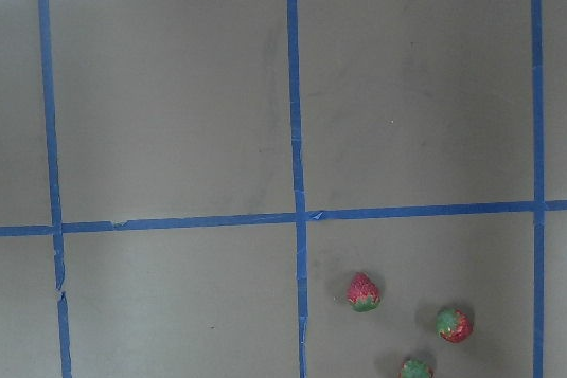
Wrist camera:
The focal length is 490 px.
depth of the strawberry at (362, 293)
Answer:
About 46.8 centimeters
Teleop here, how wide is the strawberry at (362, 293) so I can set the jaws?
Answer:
About 2.7 centimeters
